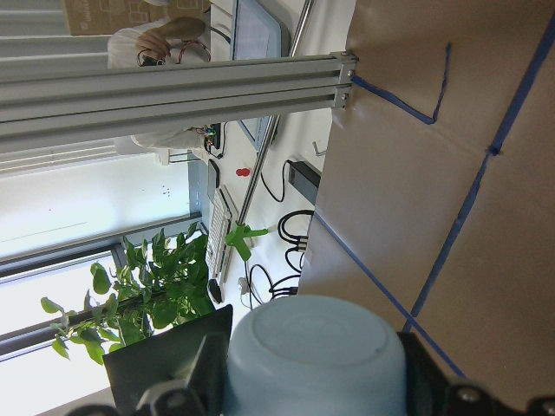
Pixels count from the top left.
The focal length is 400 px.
Seen from the camera, point (x=166, y=361) lies at a depth of 1006 mm.
In the depth comparison of point (x=473, y=263) and point (x=385, y=333), the closer one is point (x=385, y=333).
Measured from the camera, point (x=297, y=78) is 479 mm away.
Point (x=294, y=318) is at a depth of 135 mm.
From the viewpoint of this photo, point (x=536, y=304) is 377 mm away.
The z-distance from the camera to point (x=218, y=107) is 445 mm.
